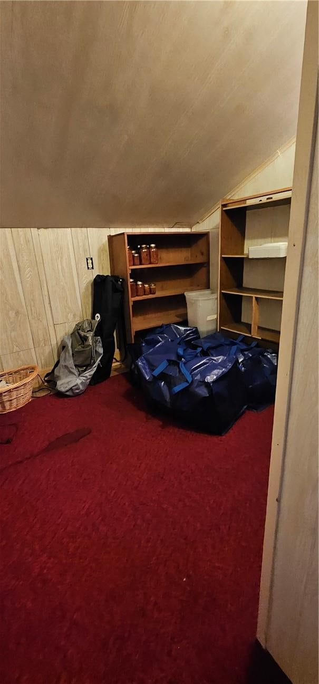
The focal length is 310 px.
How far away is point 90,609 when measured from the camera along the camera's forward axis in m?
1.07

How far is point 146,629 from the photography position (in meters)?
1.00

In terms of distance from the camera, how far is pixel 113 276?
2.63 metres

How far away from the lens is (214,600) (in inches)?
42.3

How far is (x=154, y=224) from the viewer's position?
2.95 meters

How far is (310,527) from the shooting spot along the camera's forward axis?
26.2 inches

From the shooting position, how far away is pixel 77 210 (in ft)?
7.75

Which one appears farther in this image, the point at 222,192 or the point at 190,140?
the point at 222,192

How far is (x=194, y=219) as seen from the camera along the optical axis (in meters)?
3.11

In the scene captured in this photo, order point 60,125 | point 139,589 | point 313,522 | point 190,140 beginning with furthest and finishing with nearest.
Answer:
point 190,140 > point 60,125 > point 139,589 > point 313,522

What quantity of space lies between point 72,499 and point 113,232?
216 cm

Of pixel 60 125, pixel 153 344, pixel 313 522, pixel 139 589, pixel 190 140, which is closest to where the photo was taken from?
pixel 313 522

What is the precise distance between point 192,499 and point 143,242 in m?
2.24

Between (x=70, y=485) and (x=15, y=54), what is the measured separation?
1980 mm

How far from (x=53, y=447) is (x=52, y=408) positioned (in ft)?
1.57

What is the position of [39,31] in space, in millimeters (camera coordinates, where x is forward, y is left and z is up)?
(1253, 487, 1261)

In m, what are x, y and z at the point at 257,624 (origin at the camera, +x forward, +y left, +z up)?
(1.00, -0.32, -0.91)

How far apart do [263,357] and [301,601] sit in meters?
1.67

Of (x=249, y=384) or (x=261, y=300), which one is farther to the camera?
(x=261, y=300)

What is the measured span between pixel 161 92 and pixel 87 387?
6.76ft

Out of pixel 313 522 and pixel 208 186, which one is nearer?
pixel 313 522

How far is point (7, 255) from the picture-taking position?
235 centimetres

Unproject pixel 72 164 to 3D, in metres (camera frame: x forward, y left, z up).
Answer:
(1.92, 0.54, 1.11)
